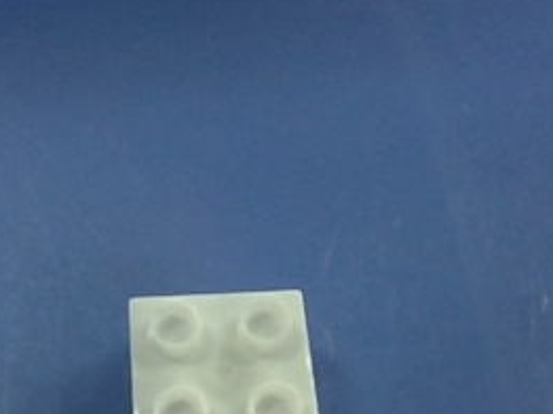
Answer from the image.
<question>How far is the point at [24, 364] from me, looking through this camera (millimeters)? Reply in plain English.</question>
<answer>The point at [24, 364] is at a depth of 188 millimeters.</answer>
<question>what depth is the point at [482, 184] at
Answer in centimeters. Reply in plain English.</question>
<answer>The point at [482, 184] has a depth from the camera of 22.3 centimeters.</answer>
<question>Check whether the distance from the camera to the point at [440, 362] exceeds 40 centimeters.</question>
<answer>no</answer>
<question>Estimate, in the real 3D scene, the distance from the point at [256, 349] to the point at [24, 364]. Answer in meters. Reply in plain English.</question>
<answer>The distance from the point at [256, 349] to the point at [24, 364] is 0.049 meters.</answer>
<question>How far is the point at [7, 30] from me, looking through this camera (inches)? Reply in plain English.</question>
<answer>The z-distance from the camera to the point at [7, 30] is 9.2 inches.</answer>
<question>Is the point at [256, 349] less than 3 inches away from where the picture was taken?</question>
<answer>no</answer>
